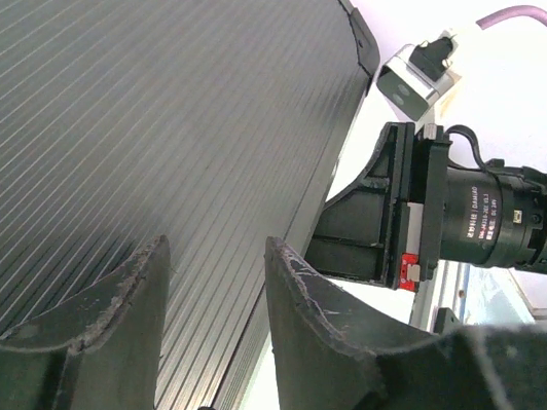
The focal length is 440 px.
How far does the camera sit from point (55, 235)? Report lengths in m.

0.12m

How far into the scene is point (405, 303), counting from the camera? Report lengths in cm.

47cm

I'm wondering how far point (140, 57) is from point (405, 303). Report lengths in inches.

15in

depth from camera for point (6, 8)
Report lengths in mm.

128mm

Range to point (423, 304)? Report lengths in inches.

20in

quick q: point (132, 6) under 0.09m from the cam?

No

